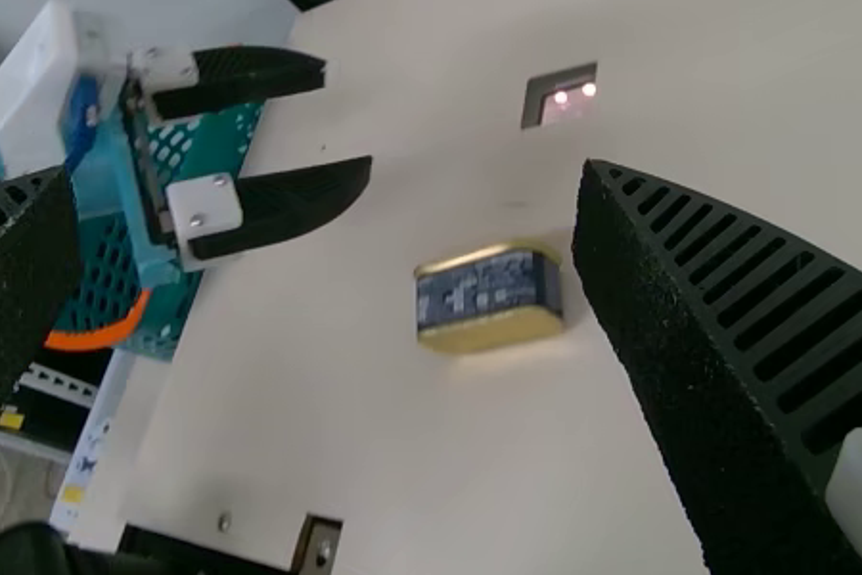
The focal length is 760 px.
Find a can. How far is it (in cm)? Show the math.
Pixel: (489, 296)
Opposite edges: (416, 309), (562, 288)
Size in pixels = sqrt((562 - 416)**2 + (309 - 288)**2) = 148 px
Physical size ~ 9.7 cm
Distance = focal length * physical size / size in pixels = 760 * 9.7 / 148 = 49.8 cm
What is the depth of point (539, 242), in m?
0.488
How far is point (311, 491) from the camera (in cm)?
56.3
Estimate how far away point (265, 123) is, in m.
0.864
